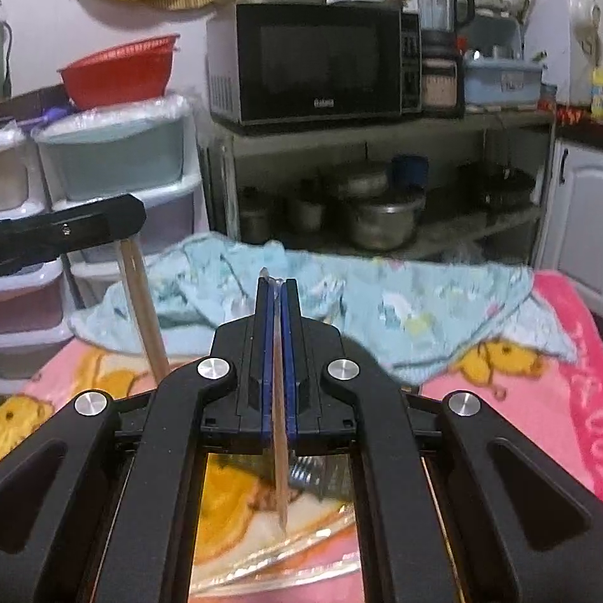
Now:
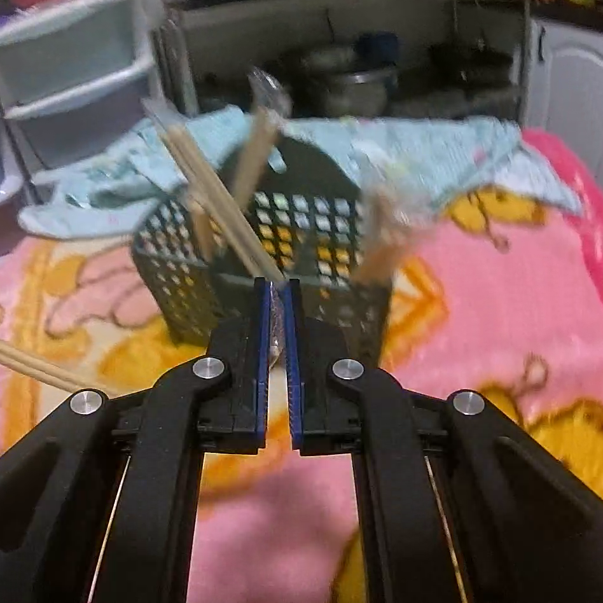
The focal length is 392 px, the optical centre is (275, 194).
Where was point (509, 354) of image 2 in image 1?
hidden
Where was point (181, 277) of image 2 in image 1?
hidden
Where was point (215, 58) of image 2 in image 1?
[256, 172]
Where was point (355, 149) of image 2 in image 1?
[384, 299]
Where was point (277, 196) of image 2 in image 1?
hidden
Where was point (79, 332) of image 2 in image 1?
hidden
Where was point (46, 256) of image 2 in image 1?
[96, 364]
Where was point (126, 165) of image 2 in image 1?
[175, 289]
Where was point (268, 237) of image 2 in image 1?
hidden
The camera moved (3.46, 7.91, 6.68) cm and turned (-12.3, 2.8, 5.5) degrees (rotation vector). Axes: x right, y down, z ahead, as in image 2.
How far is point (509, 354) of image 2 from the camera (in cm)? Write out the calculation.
In image 1: hidden, so can't triangulate
Depth by eye ≈ 24.5 cm
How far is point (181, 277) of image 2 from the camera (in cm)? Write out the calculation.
In image 1: hidden, so can't triangulate
Depth by eye ≈ 25.6 cm
